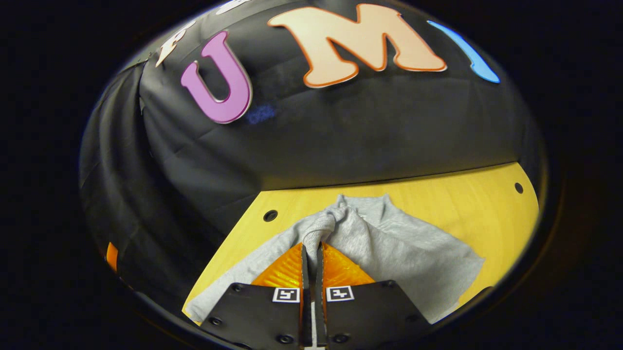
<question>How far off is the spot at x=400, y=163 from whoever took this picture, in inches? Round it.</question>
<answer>15in.</answer>
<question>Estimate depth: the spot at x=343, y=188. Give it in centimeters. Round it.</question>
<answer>50cm.</answer>
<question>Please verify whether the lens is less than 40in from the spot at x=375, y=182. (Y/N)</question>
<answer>Y.</answer>
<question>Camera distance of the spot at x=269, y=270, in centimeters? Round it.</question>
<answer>8cm.</answer>
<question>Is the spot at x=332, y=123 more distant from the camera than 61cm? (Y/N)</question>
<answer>N.</answer>
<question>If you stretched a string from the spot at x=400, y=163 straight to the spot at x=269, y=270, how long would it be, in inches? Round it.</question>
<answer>17in.</answer>
